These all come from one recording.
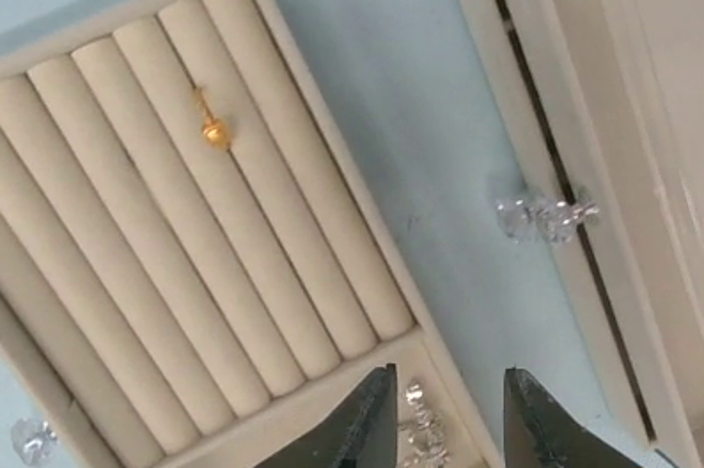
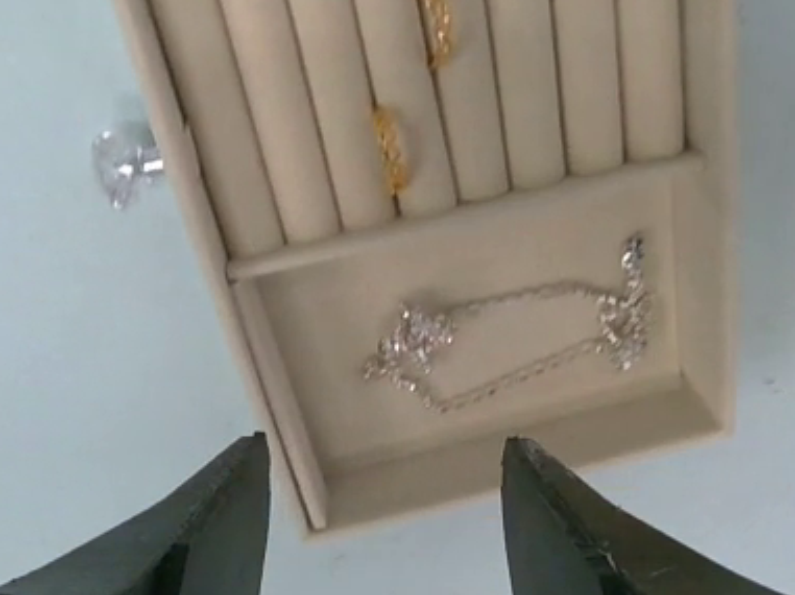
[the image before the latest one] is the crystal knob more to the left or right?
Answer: right
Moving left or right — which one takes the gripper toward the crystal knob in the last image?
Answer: left
